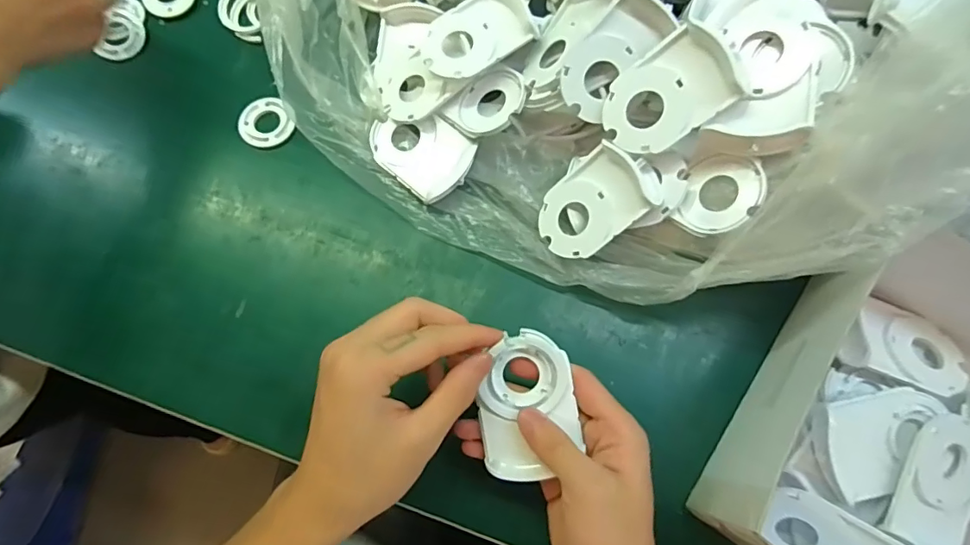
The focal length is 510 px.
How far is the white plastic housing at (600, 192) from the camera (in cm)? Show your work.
Endpoints: (542, 238), (644, 161)
True span ≈ 8.7 cm
Apparent span = √((644 − 542)² + (238 − 161)²) = 128 px
Depth = focal length × true span ÷ apparent span = 510 × 8.7 ÷ 128 = 34.7 cm
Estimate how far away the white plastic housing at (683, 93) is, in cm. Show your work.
Endpoints: (604, 130), (723, 45)
True span ≈ 9.0 cm
Apparent span = √((723 − 604)² + (130 − 45)²) = 146 px
Depth = focal length × true span ÷ apparent span = 510 × 9.0 ÷ 146 = 31.4 cm
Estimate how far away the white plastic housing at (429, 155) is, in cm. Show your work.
Endpoints: (375, 122), (455, 188)
True span ≈ 7.9 cm
Apparent span = √((455 − 375)² + (188 − 122)²) = 104 px
Depth = focal length × true span ÷ apparent span = 510 × 7.9 ÷ 104 = 38.7 cm
